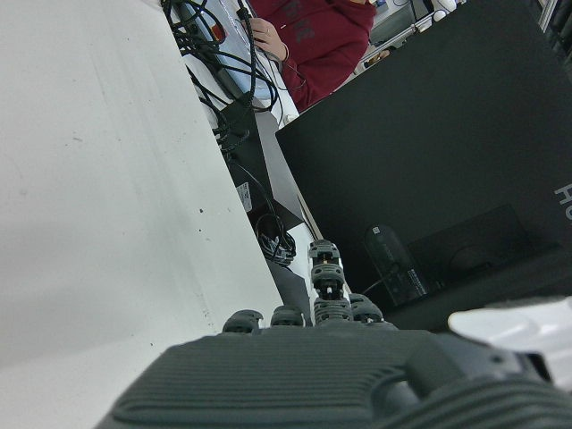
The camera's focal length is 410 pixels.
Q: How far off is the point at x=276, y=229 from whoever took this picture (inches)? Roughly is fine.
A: That's 21 inches.
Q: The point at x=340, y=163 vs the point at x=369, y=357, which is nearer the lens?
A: That would be the point at x=369, y=357.
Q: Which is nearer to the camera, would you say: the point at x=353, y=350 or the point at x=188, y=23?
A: It looks like the point at x=353, y=350 is nearer.
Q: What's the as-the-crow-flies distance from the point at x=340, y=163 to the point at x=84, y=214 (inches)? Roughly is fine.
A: About 14 inches apart.
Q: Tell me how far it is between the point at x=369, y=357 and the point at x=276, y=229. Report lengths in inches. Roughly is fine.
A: Somewhere around 18 inches.
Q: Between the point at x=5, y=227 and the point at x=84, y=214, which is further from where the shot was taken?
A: The point at x=84, y=214 is further away.
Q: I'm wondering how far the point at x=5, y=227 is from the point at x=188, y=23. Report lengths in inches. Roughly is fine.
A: Roughly 19 inches.
